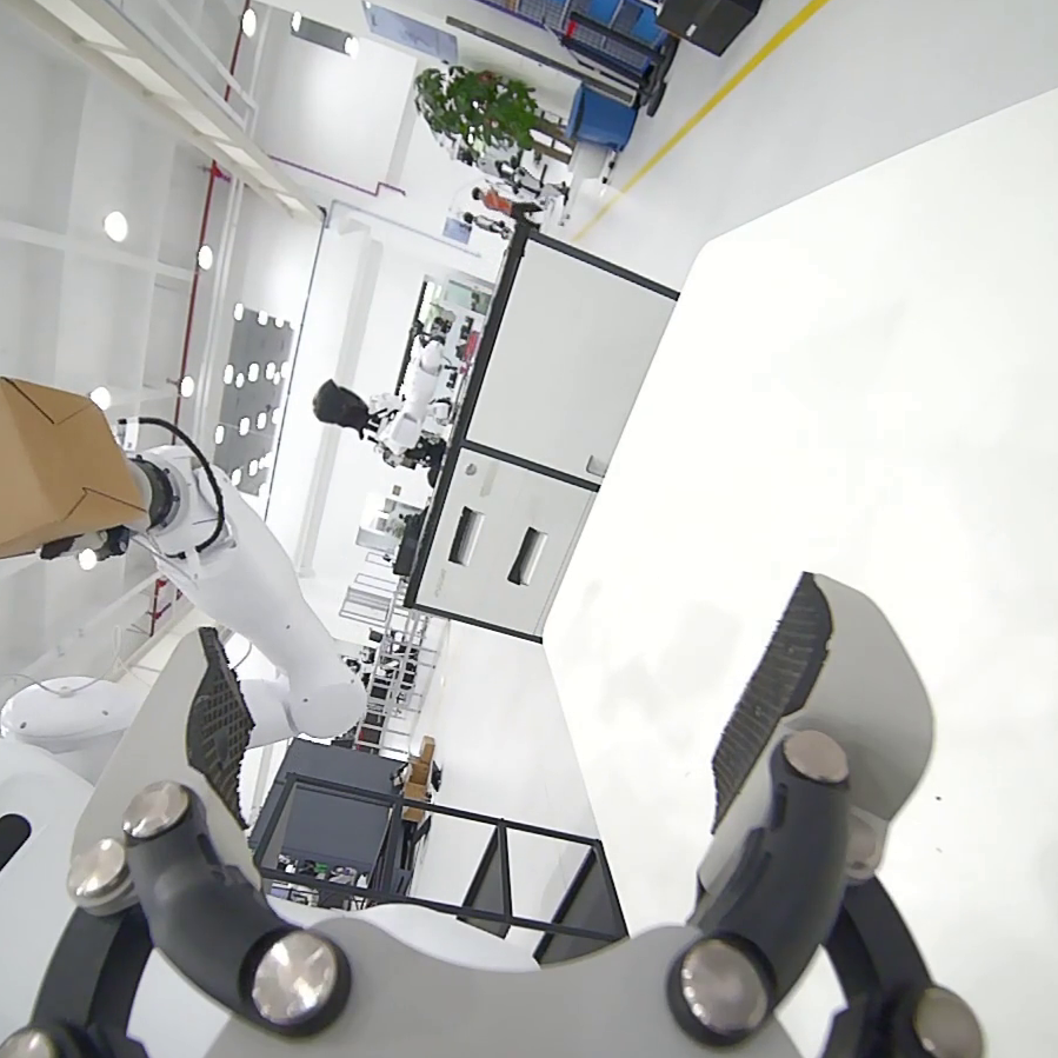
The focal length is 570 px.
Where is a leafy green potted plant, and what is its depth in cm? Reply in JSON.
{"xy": [484, 111], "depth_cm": 431.8}
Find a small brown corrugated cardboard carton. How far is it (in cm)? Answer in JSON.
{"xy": [8, 468], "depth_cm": 28.1}
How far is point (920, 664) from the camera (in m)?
0.264
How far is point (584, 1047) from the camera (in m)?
0.053
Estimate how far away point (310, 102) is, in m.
5.148
